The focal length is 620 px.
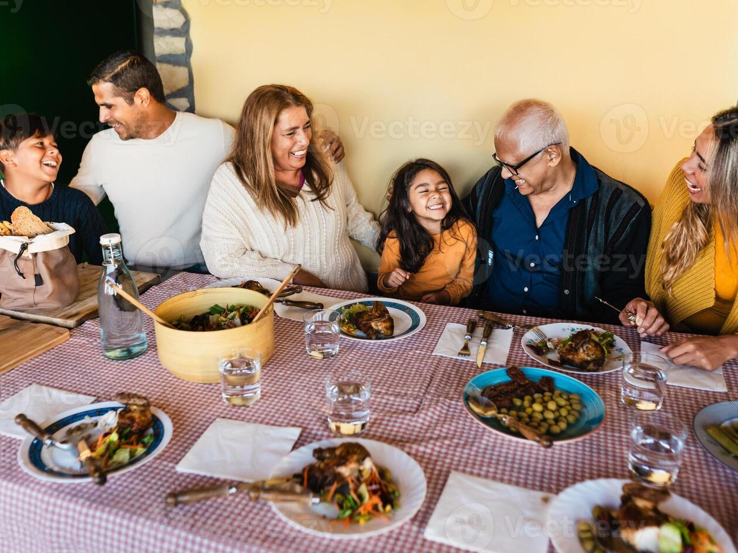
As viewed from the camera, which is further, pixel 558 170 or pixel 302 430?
pixel 558 170

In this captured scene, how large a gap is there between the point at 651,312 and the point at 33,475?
1649mm

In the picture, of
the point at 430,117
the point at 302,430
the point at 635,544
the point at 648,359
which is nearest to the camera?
the point at 635,544

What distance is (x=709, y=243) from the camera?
6.77 ft

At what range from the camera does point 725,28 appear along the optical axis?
246 centimetres

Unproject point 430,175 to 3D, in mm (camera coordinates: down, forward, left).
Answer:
(-429, 2644, -262)

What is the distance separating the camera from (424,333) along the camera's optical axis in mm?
1869

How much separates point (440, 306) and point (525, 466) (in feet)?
2.89

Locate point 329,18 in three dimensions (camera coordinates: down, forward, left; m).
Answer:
(-1.20, 2.91, 0.18)

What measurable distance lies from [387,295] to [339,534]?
1765 millimetres

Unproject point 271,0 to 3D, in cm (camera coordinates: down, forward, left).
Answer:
(-132, 297, 47)

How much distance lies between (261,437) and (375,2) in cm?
219

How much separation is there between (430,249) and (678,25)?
1.32 meters

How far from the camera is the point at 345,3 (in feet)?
9.39

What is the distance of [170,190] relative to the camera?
3.03 m

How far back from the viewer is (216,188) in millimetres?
2652

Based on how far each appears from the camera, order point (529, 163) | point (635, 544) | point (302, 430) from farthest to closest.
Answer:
point (529, 163) → point (302, 430) → point (635, 544)

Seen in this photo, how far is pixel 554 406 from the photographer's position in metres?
1.43

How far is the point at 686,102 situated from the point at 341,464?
225 centimetres

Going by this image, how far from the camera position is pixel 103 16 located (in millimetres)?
3907

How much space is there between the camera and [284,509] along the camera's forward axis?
3.57 feet

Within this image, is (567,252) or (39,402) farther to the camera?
(567,252)

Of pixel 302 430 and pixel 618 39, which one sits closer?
pixel 302 430
